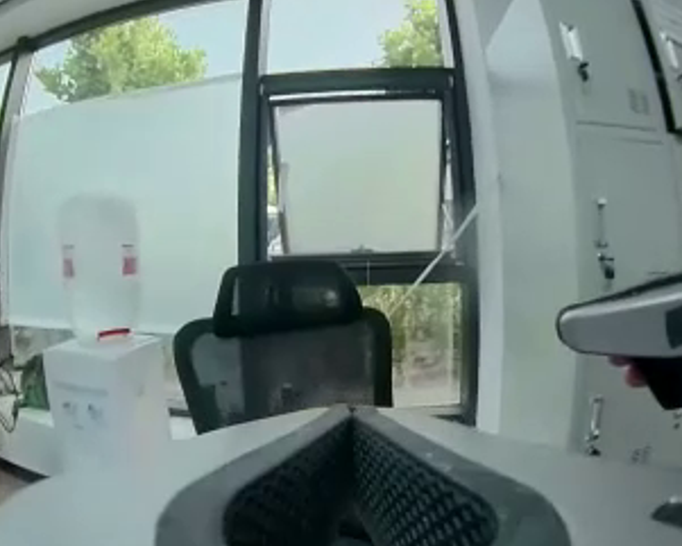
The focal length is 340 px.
Operator: How far does the chair at (x=284, y=340) lie from the point of view of this shot?
A: 78 cm
B: 44 cm
Robot: A
Operator: Tell which is farther away: the spot at pixel (x=377, y=325) or the spot at pixel (x=286, y=73).
A: the spot at pixel (x=286, y=73)
B: the spot at pixel (x=377, y=325)
Robot: A
Operator: Of the spot at pixel (x=254, y=257) and the spot at pixel (x=313, y=293), which lies nearer to the camera?
A: the spot at pixel (x=313, y=293)
B: the spot at pixel (x=254, y=257)
Robot: A
Operator: How long would a straight line from the spot at pixel (x=313, y=293) to the chair at (x=284, y=340) be?
A: 24 cm
B: 13 cm
C: 43 cm
D: 7 cm
Robot: B
